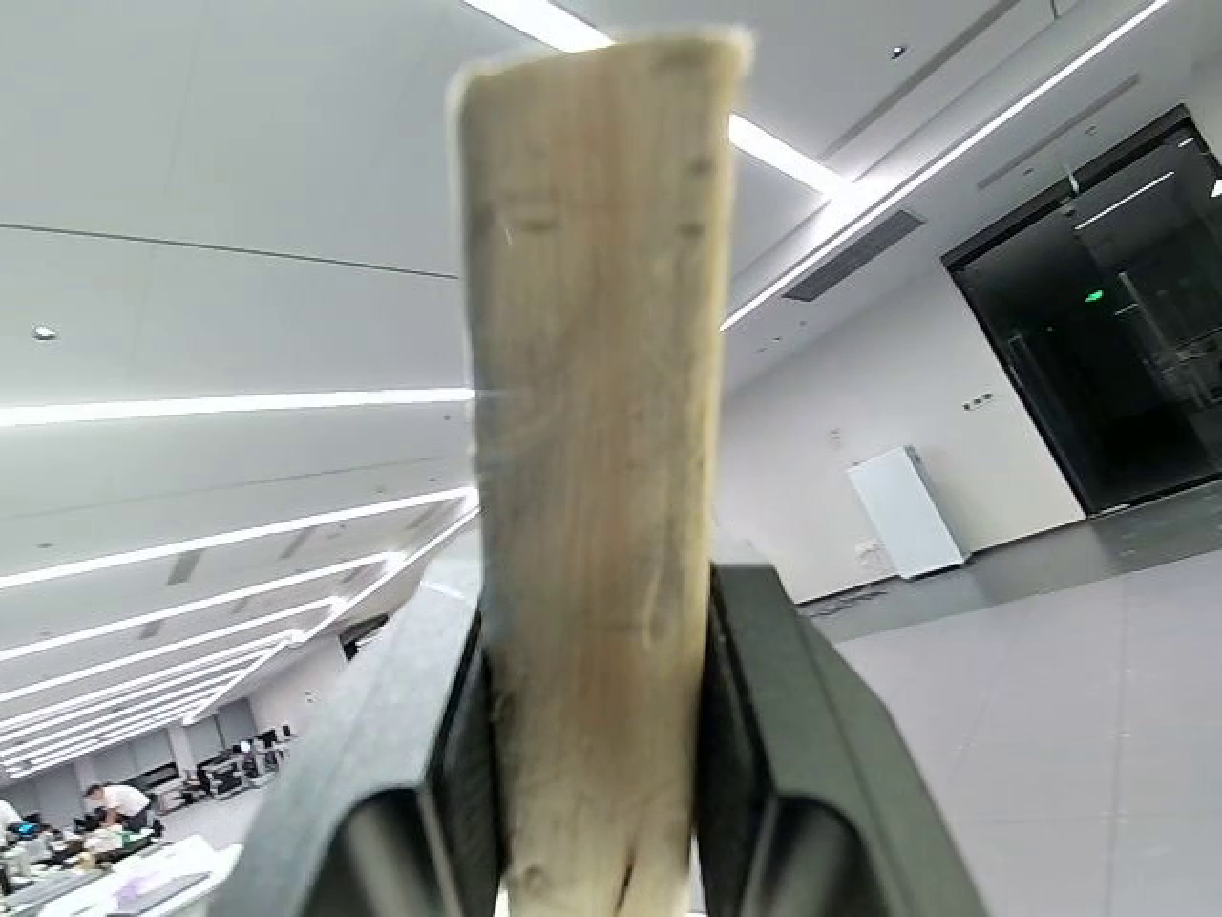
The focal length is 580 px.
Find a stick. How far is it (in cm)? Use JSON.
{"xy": [596, 153], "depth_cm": 5.2}
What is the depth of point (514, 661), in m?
0.063
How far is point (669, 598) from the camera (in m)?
0.061
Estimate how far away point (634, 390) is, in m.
0.057
